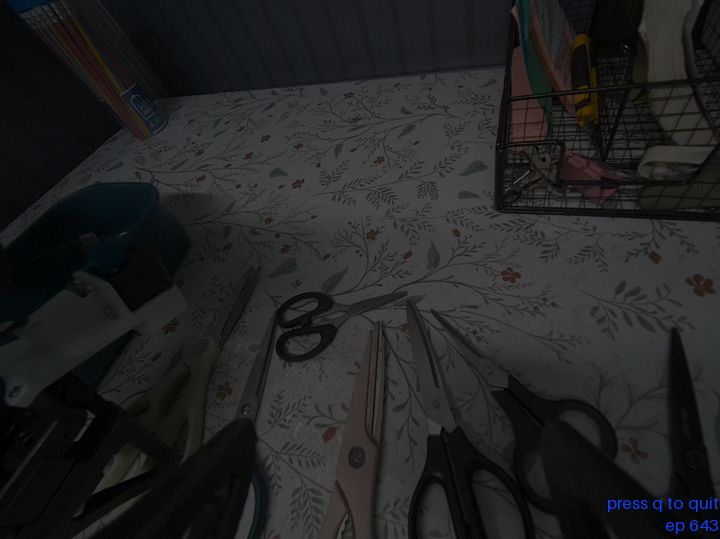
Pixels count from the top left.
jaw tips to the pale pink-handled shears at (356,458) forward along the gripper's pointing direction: 2.5 inches
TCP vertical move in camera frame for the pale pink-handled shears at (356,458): down
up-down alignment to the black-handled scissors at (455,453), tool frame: 3.8 inches down
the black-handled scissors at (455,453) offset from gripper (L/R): 1.3 inches to the right
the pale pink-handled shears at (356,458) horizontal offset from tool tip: 1.2 inches to the left
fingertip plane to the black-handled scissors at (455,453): 2.3 inches
